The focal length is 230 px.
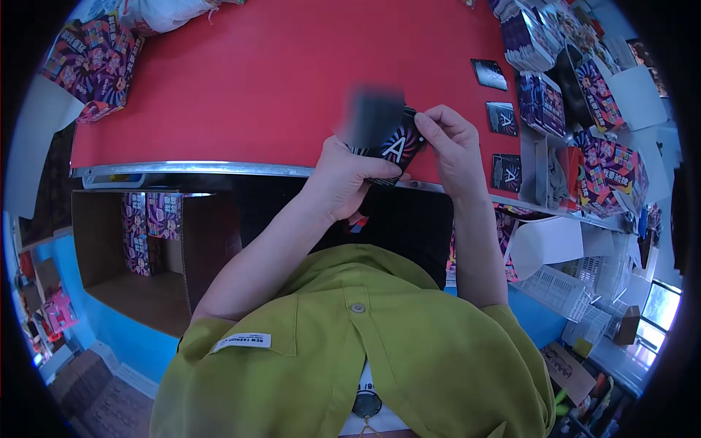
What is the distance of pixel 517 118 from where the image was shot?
1.046ft

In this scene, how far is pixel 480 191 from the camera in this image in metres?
0.219

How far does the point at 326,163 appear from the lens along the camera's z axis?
0.764 feet

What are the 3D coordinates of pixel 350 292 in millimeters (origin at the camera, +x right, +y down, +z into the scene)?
(4, 74, 218)

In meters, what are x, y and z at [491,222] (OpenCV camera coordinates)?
(0.181, 0.005, 0.237)

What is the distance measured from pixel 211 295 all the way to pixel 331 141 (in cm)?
24.3

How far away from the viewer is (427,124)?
210 mm

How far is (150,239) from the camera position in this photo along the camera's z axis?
602 mm

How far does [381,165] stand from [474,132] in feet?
0.376

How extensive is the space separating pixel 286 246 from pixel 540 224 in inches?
33.75

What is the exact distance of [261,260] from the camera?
0.788 feet

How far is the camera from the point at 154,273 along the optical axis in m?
0.678

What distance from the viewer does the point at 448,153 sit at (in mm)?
210

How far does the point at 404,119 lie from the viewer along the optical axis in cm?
21.9

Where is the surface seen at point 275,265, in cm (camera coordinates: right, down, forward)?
(-8.0, 5.3, 24.3)
